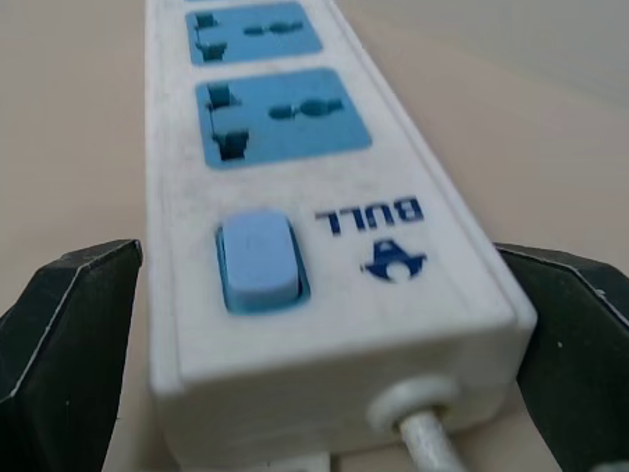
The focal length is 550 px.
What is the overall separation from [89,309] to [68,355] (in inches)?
0.39

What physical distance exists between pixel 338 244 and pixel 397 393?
0.079ft

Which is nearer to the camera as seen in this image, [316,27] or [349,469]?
[349,469]

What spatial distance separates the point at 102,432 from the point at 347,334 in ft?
0.130

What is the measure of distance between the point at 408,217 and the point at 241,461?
0.157ft

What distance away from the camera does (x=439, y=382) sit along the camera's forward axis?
0.086 metres

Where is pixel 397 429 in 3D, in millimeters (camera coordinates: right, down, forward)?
(13, 30, 89)

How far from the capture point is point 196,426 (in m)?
0.079

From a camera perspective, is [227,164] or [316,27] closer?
[227,164]

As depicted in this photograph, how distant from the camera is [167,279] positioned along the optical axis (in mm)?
80

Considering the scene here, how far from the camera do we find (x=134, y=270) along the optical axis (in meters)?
0.099

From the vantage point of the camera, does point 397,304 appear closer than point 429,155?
Yes

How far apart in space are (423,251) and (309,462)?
0.131 feet

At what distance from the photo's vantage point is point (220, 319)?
0.251 feet

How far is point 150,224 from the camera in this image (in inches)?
3.50

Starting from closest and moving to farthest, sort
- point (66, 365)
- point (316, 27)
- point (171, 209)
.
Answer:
point (66, 365) < point (171, 209) < point (316, 27)

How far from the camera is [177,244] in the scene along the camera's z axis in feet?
0.279

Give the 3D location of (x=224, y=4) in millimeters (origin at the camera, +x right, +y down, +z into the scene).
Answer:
(-26, -66, 152)

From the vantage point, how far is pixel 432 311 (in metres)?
0.079

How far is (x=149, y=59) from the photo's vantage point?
0.132m

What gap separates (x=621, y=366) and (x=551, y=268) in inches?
0.67

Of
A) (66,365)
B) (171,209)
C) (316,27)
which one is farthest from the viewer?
(316,27)

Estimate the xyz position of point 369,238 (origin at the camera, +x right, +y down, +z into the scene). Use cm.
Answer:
(0.9, 0.0, 9.0)
